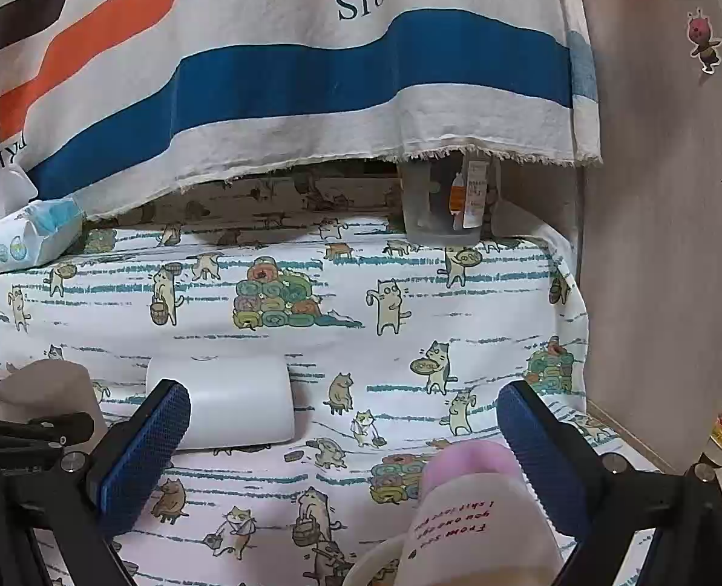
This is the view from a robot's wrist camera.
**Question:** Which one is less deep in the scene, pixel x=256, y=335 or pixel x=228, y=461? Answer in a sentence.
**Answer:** Of pixel x=256, y=335 and pixel x=228, y=461, nearest the camera position is pixel x=228, y=461.

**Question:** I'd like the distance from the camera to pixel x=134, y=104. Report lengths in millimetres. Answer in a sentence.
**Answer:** From the viewpoint of this photo, pixel x=134, y=104 is 292 mm away.

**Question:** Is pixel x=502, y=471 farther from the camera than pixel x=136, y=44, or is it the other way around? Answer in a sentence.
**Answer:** In this photo, of pixel x=502, y=471 and pixel x=136, y=44, the more distant one is pixel x=136, y=44.

